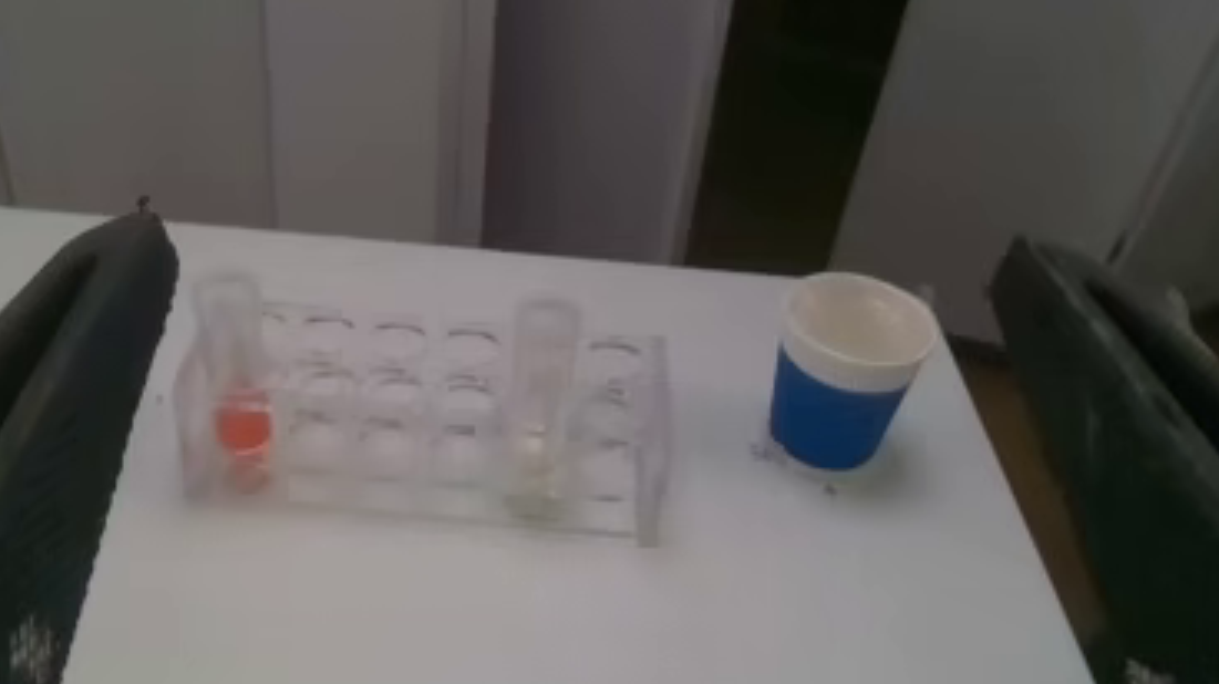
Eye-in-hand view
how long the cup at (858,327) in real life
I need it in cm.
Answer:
From one end to the other, the cup at (858,327) is roughly 10.1 cm.
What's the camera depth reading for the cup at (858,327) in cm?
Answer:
In this image, the depth of the cup at (858,327) is roughly 55.6 cm.
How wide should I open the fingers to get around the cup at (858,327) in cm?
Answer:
The span of the cup at (858,327) from edge to edge is 6.3 cm.
